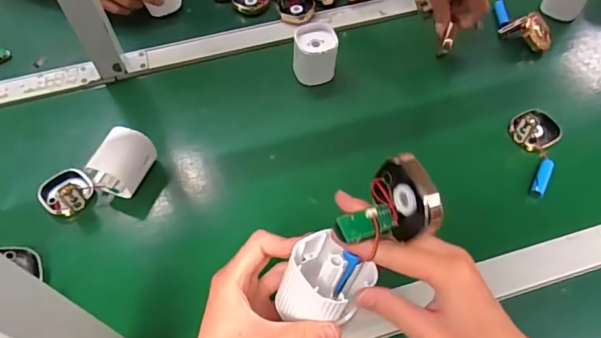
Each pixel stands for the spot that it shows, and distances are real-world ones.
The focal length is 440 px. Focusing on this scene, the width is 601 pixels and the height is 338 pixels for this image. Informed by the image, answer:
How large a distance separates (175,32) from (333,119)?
31.0 cm

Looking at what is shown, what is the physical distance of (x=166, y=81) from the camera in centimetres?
63.9

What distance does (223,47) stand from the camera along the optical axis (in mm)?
687

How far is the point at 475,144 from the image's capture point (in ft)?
2.08

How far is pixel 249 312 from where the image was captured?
30.6cm

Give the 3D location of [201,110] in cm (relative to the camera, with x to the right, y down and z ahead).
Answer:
(-14.7, -8.6, 65.5)

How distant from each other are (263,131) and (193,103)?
110 millimetres

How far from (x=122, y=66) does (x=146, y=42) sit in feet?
0.40

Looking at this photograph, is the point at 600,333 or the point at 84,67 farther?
the point at 84,67

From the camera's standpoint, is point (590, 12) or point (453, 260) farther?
point (590, 12)

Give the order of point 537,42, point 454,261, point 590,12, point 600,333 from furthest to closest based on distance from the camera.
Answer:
point 590,12 → point 537,42 → point 600,333 → point 454,261

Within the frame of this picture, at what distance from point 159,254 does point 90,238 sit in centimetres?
9.0

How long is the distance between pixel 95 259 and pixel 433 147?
0.48 m

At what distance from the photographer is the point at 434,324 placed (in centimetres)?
28.2

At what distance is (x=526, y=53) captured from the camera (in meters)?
0.67

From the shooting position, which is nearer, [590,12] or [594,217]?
[594,217]

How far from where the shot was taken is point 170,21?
0.73 meters

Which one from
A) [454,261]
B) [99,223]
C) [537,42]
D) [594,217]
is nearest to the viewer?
[454,261]

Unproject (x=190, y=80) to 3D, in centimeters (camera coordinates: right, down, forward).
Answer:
(-15.9, -12.8, 64.4)

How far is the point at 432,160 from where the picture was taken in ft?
2.16

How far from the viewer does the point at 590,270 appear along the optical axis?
46.5cm

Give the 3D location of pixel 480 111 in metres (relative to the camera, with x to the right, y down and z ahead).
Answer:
(0.264, -0.084, 0.649)

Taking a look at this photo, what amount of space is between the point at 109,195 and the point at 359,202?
352 mm
